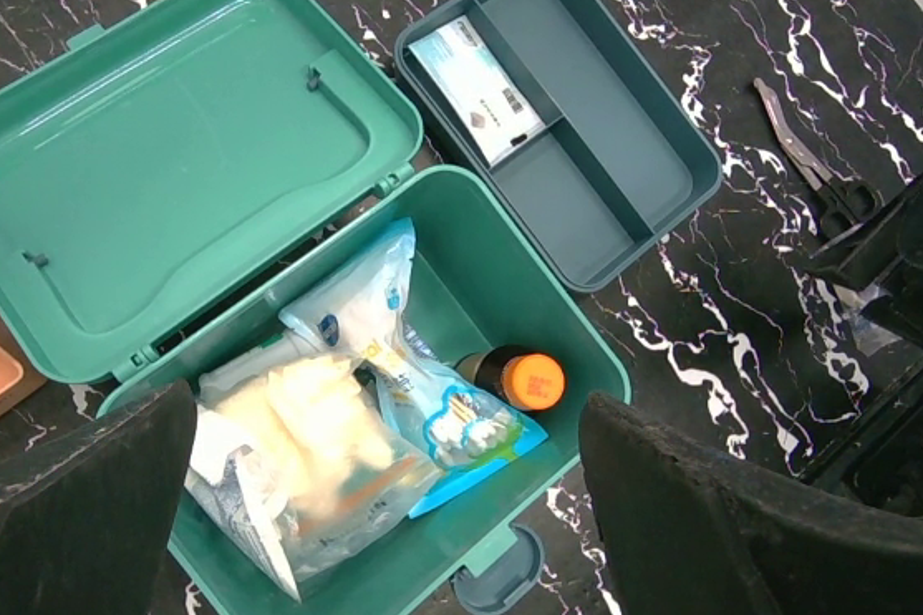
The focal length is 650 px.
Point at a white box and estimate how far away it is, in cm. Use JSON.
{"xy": [478, 73], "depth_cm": 45.3}
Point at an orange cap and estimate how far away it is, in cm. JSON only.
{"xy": [527, 378], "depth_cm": 33.5}
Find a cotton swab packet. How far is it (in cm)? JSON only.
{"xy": [464, 431], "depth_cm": 35.2}
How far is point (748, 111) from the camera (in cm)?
50.2
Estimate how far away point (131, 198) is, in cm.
32.8
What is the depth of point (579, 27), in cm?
48.2
